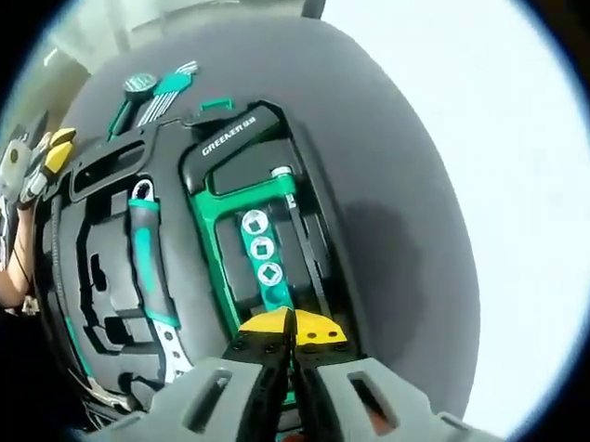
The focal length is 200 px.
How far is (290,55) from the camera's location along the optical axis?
238 millimetres

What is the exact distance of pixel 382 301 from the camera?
0.518ft

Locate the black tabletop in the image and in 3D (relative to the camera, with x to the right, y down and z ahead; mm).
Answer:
(407, 230), at (119, 10, 184)

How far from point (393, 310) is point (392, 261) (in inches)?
1.92

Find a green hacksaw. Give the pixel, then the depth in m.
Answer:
(211, 208), 0.129 m

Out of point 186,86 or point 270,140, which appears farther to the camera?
point 186,86

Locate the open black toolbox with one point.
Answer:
[100,165]

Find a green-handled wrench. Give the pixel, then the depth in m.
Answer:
(147, 267), 0.104 m

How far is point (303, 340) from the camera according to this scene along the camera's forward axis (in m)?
0.075

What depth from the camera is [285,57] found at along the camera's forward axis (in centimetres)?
23.4

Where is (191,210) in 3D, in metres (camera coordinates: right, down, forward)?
(-0.071, -0.007, 0.123)

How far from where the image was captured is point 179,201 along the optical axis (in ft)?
0.398

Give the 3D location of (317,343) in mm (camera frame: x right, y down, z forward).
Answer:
(10, 53, 73)

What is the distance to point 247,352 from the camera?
0.064m

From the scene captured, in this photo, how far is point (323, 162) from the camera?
0.187 metres

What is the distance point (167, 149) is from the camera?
0.419ft

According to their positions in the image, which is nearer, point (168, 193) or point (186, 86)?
point (168, 193)

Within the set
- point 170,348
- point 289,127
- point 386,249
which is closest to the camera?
point 170,348

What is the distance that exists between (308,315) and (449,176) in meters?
0.300

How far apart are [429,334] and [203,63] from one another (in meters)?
0.477

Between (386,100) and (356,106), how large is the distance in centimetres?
7.6
